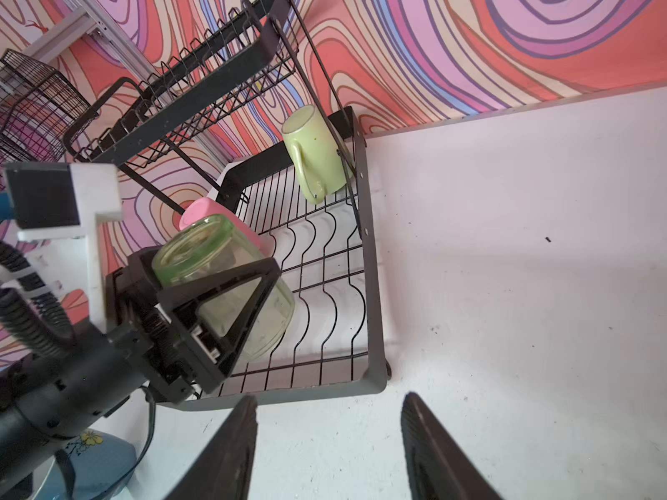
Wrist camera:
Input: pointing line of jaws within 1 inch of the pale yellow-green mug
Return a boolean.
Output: False
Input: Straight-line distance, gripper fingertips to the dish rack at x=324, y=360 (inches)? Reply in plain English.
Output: Looks like 8.5 inches.
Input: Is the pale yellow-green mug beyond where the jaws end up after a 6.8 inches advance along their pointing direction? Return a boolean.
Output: True
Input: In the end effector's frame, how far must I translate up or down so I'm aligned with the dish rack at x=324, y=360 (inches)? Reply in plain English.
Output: Move the gripper 5.8 inches down.
